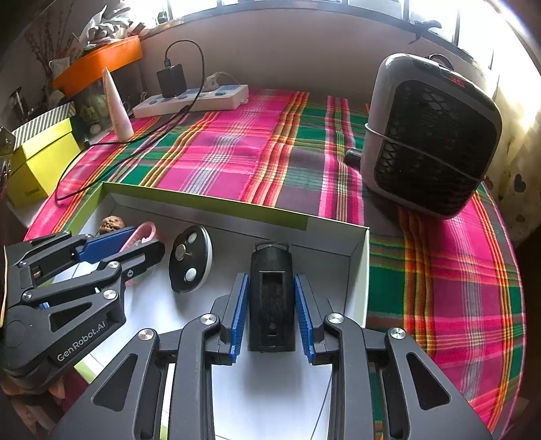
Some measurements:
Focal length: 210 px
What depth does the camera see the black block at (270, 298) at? 10.5 cm
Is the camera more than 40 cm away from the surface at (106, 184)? No
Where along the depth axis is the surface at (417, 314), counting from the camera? 11.2 cm
